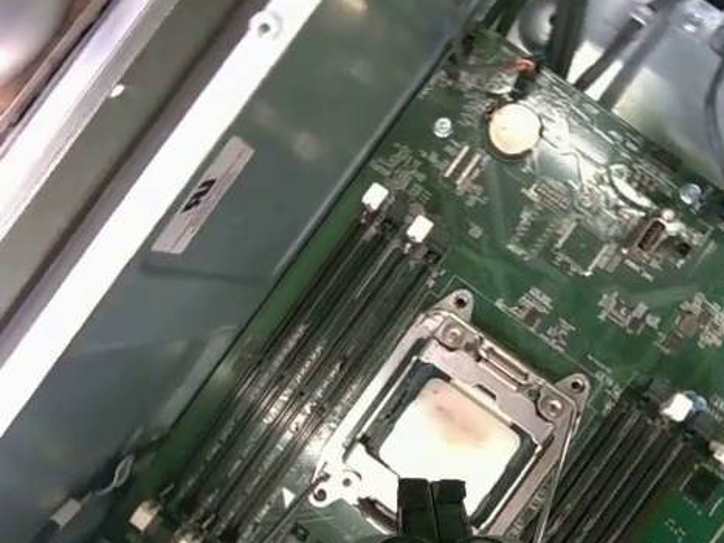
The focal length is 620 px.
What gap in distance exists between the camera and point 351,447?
0.771 feet

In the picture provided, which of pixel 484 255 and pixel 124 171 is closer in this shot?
pixel 124 171

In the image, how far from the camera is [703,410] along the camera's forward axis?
224 millimetres

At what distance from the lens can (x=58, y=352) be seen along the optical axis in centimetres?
9.9

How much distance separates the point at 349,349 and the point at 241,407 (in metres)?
0.049

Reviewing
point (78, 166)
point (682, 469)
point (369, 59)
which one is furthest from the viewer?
point (682, 469)

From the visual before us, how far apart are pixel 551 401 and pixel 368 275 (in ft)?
0.277

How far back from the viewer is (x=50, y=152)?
0.284 meters

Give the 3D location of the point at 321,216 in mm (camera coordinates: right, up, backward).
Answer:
(-16, 22, -244)

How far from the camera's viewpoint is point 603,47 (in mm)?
257

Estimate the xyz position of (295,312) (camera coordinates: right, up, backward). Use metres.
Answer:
(-0.026, -0.016, -0.243)

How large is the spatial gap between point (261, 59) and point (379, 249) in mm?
147

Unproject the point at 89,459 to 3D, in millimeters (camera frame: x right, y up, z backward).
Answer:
(-87, -60, -199)

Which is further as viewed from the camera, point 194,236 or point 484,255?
point 484,255

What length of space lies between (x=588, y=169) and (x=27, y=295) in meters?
0.204

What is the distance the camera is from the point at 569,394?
234mm

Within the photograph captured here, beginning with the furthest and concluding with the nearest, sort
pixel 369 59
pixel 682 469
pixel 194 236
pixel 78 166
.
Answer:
pixel 682 469, pixel 369 59, pixel 194 236, pixel 78 166

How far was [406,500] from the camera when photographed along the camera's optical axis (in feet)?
0.463

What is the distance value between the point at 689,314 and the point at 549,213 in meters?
0.067

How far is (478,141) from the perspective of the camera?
243 mm

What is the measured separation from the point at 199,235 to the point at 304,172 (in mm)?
53

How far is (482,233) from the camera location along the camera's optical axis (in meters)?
0.242

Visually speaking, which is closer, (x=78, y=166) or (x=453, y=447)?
(x=78, y=166)
